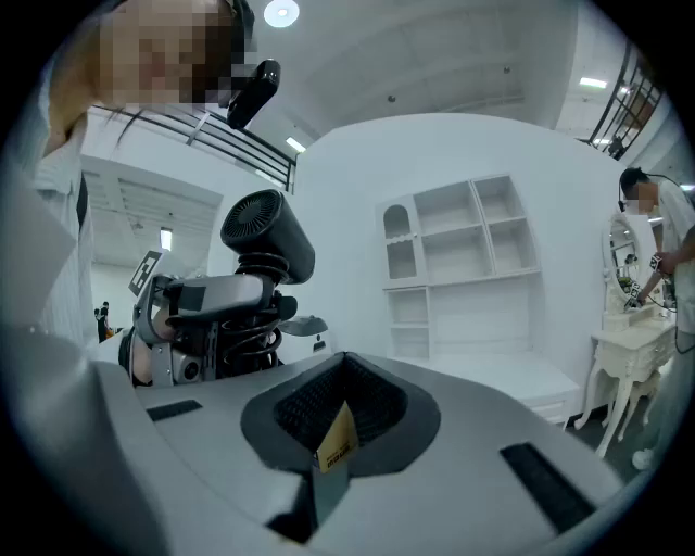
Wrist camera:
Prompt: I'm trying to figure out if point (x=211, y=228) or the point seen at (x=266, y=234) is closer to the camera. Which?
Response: That's the point seen at (x=266, y=234).

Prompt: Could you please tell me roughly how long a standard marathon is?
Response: About 42 kilometres.

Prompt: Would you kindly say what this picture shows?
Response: It shows a fisheye view over a grey gripper holding a small yellow item, with robotic equipment, white furniture and two people around it.

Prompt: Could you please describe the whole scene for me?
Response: This is a wide, round-edged view of a bright indoor space with white walls and ceiling lights. A grey device fills the foreground, with a mechanical arm and a person close by on the left. White shelves stand against the wall, and another person is at an ornate dressing table with a mirror on the right.

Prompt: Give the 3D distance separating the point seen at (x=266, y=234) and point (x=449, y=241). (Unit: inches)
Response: Straight line: 50.4 in.

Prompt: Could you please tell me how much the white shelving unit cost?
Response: Sorry, the photo can't show that.

